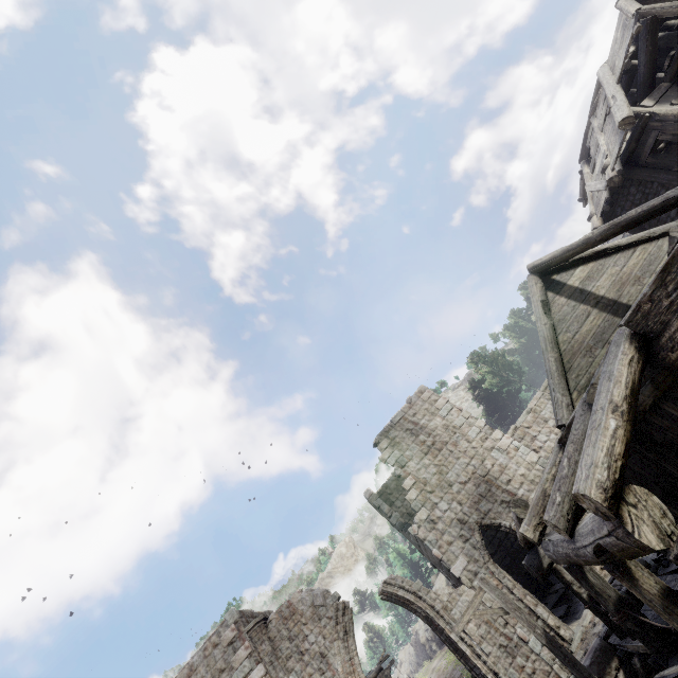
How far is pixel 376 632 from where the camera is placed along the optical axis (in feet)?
250

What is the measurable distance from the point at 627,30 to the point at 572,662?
22.1m

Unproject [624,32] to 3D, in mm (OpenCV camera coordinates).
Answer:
(12093, -12991, 14359)

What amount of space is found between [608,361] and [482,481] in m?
11.9

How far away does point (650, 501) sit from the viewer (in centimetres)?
371

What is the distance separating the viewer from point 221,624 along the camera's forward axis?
44.4 feet

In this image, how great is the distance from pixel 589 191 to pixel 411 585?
20.3 meters

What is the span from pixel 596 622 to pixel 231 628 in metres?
12.8

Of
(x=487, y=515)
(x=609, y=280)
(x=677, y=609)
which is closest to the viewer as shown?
(x=677, y=609)

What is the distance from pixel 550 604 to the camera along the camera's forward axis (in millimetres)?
14547

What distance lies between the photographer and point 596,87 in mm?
17203

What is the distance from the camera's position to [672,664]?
5855 millimetres

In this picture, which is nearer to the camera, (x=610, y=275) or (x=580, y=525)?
(x=580, y=525)

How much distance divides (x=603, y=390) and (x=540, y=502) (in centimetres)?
440

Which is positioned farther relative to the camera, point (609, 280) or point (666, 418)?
point (609, 280)

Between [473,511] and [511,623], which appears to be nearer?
[511,623]

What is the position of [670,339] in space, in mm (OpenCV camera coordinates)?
(4074, 7, 4172)

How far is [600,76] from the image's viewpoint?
16.2 meters

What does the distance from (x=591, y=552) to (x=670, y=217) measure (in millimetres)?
16806

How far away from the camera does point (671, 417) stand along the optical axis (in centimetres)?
510

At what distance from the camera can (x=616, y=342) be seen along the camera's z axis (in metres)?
4.70

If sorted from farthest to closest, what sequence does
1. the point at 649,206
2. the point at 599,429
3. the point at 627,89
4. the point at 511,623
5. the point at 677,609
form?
the point at 627,89
the point at 511,623
the point at 649,206
the point at 677,609
the point at 599,429

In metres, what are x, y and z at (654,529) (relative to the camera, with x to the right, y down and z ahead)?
(3.32, 2.00, 3.57)
